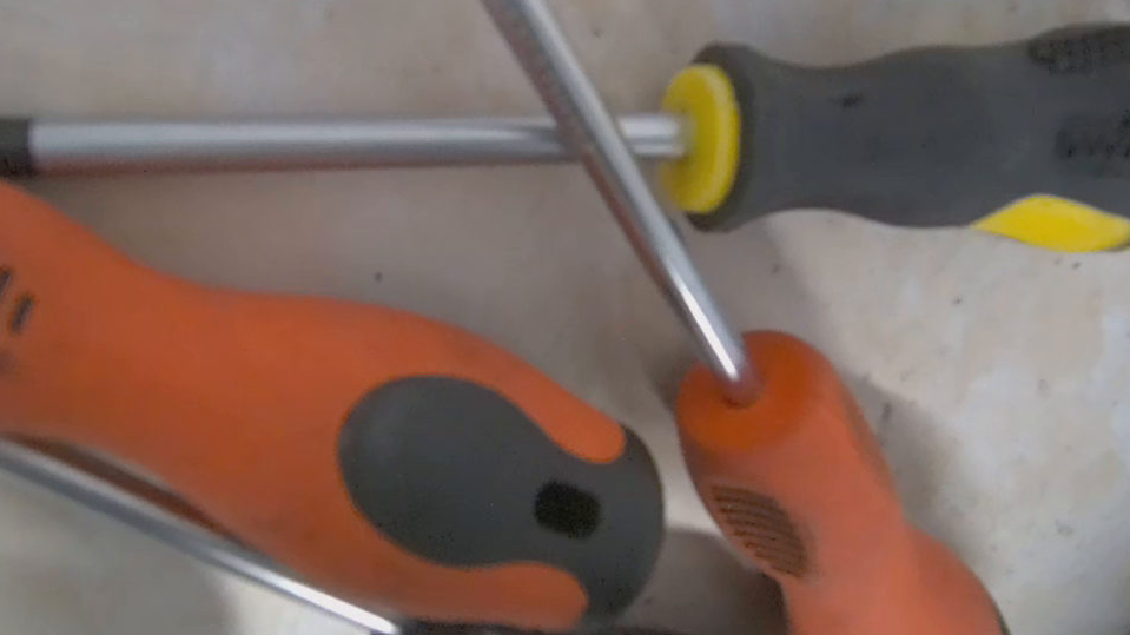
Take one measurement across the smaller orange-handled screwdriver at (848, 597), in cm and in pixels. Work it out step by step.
Physical size: about 2.3 cm
Edges: (790, 634), (940, 541)
Size in the image = sqrt((940 - 790)^2 + (634 - 541)^2) = 176 px
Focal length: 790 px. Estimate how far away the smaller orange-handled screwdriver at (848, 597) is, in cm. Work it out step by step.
Distance = focal length * physical size / size in the image = 790 * 2.3 / 176 = 10.3 cm
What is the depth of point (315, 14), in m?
0.074
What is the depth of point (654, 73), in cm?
8.7
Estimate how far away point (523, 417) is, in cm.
7.5
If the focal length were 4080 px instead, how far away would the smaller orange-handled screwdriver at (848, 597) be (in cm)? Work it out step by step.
Distance = focal length * physical size / size in the image = 4080 * 2.3 / 176 = 53.3 cm
